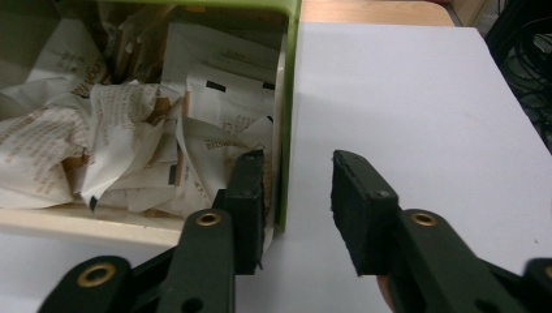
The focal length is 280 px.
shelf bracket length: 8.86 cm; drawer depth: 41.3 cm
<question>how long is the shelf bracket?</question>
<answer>the shelf bracket is 8.86 cm long.</answer>
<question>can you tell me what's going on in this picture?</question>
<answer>a black two-fingered gripper is open over a white surface, with one finger by the edge of a green bin full of crumpled white paper packets.</answer>
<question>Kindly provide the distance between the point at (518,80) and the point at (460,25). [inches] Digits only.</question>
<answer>21.1</answer>
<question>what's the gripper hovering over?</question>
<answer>a plain white tabletop</answer>
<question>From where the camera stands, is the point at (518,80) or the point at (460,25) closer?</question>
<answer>point at (518,80)</answer>
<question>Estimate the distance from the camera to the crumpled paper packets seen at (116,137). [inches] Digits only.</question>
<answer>4.3</answer>
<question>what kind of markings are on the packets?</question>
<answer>they have brownish printed text and some small black marks on them.</answer>
